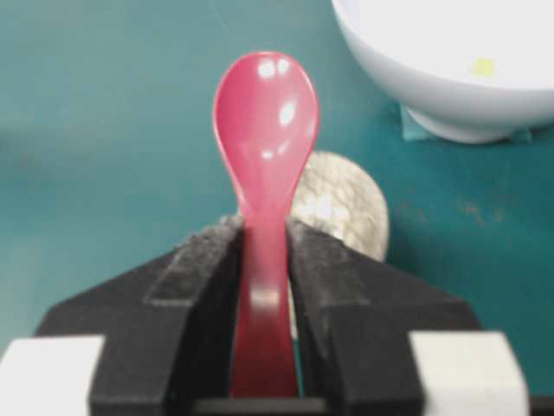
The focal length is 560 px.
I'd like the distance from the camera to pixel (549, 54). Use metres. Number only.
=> 0.305
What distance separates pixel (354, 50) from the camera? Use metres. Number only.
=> 0.263
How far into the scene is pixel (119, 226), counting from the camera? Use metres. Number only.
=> 0.276
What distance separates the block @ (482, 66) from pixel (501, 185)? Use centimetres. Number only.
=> 6.6
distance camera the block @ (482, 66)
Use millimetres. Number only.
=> 296
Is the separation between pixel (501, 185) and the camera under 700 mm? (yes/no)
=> Yes.
